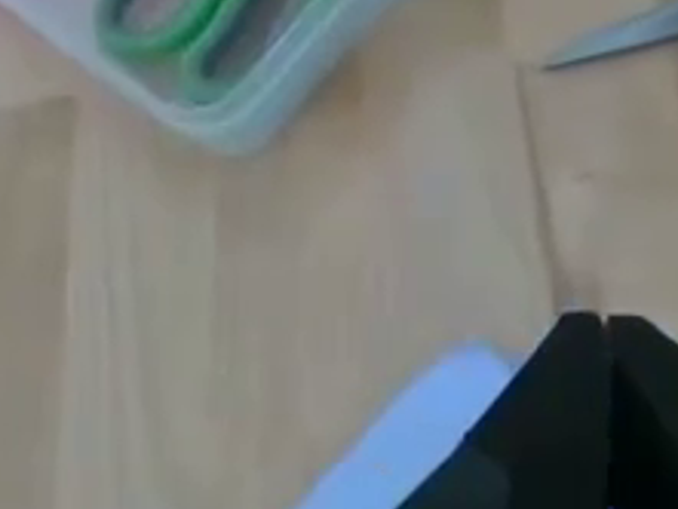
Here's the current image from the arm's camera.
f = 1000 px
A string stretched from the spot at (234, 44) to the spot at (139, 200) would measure two inches.
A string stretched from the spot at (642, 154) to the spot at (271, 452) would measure five inches.
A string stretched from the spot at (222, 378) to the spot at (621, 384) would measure eight inches.
